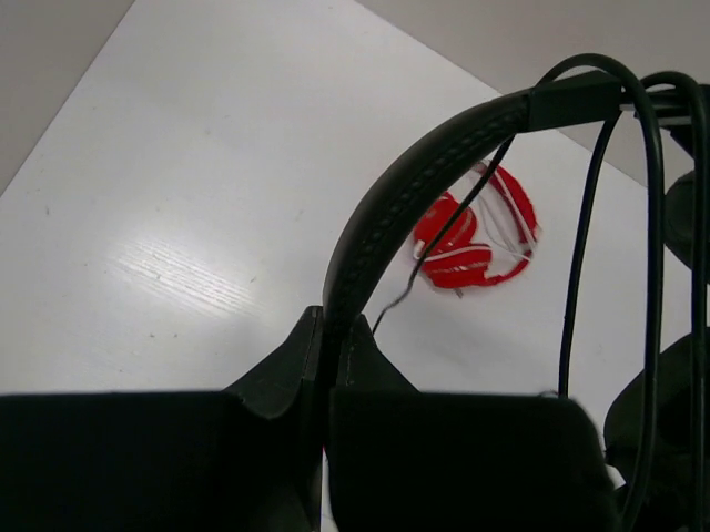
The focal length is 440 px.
Distance from the surface at <241, 328> to the padded headband located at <444, 145>?
Answer:
Approximately 47.1 centimetres.
what's the real distance the surface at <183, 187> to the surface at <210, 333>
Answer:
Approximately 18.0 centimetres.
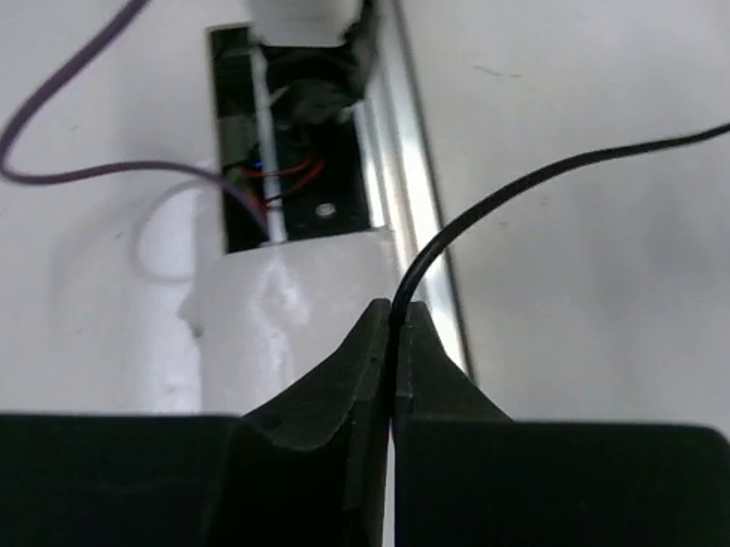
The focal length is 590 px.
Distance from the surface at <620, 33> to the surface at <120, 360>?
Answer:
Approximately 49.6 centimetres.
what's the real distance the surface at <147, 108> to the surface at <39, 127>
Answer:
Approximately 8.4 centimetres.
